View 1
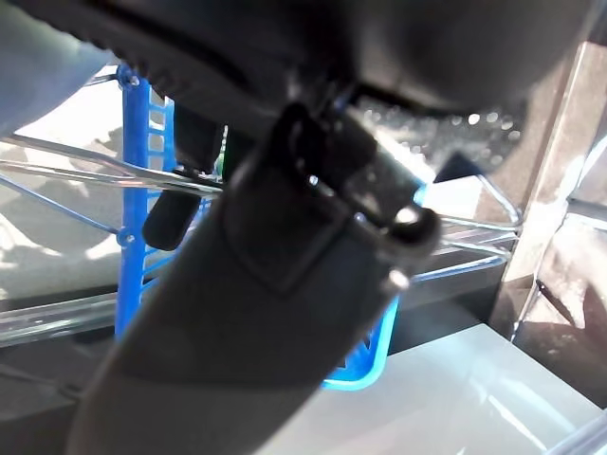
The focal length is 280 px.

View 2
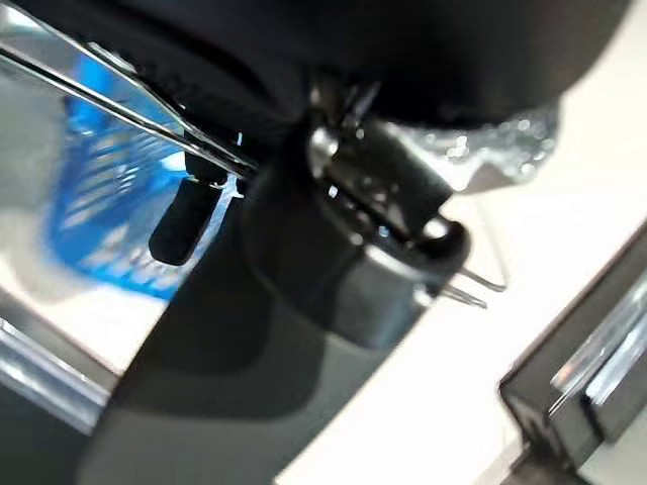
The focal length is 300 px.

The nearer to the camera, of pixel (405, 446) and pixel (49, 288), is pixel (49, 288).
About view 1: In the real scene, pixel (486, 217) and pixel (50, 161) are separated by 1.016 m, point to point.
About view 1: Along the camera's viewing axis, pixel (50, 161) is 0.435 m out.
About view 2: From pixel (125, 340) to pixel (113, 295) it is 0.077 m.
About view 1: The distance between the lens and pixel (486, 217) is 0.850 m.
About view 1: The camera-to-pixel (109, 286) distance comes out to 0.539 m.
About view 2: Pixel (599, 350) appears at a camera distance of 0.759 m.
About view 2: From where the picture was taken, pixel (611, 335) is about 0.766 m away.
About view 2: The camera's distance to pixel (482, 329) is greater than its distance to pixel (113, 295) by 0.320 m.
